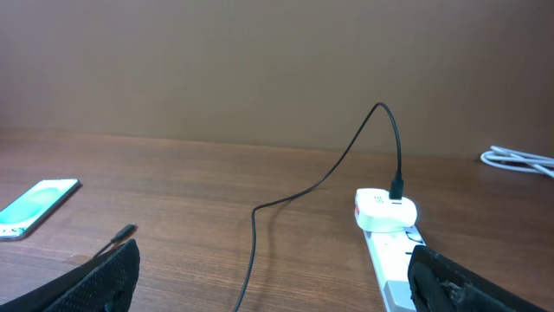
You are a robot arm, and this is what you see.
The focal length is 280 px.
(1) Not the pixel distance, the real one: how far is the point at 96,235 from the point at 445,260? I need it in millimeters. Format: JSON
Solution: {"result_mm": 417}
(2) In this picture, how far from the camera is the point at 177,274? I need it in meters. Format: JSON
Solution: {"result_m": 0.314}
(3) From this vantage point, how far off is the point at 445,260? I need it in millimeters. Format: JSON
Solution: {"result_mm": 79}
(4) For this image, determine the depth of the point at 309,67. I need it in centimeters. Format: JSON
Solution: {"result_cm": 56.0}
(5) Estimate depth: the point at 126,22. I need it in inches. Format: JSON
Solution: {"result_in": 23.0}
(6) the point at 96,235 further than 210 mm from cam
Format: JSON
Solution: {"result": true}
